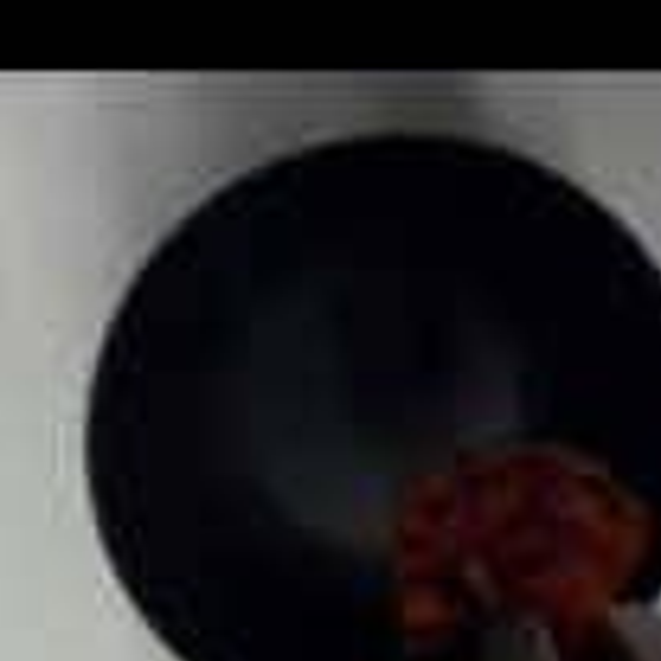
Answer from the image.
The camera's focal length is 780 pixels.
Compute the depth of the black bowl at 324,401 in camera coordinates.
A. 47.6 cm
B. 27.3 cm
B
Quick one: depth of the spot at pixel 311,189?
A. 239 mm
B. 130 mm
A
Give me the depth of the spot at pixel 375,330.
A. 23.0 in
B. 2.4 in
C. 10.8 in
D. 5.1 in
C
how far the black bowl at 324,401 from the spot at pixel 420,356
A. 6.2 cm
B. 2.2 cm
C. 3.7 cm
C
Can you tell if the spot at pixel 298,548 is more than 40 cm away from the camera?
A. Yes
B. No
B
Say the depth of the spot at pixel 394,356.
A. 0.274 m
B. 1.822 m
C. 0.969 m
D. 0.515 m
A
